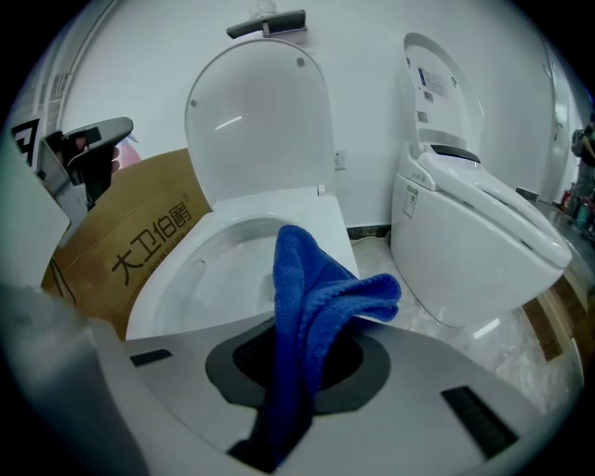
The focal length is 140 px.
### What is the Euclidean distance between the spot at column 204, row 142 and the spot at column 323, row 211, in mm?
350 millimeters

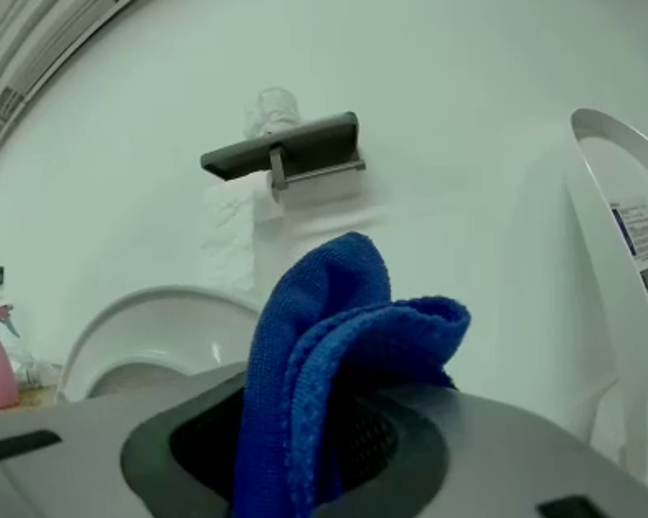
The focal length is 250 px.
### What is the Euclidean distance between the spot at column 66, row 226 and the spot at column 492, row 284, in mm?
1249 millimeters

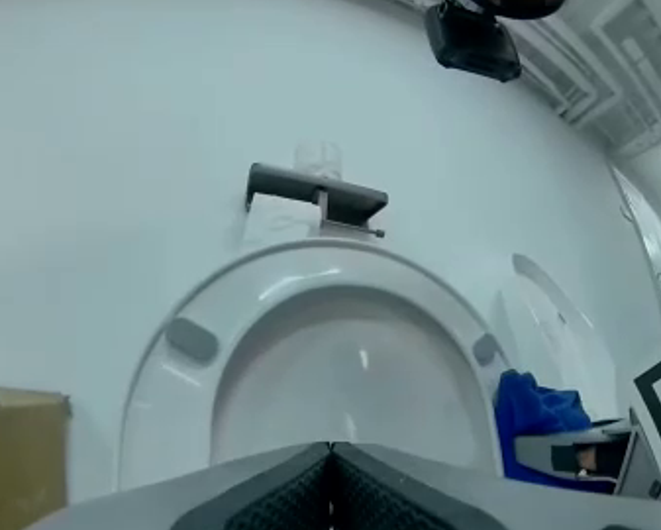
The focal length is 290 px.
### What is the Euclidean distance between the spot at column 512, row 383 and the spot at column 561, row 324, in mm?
717 millimeters

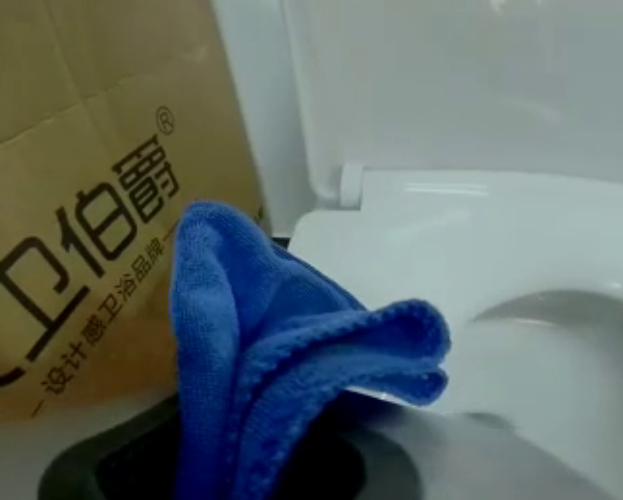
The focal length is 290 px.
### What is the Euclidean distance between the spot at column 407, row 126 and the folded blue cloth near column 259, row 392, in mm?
179 millimeters

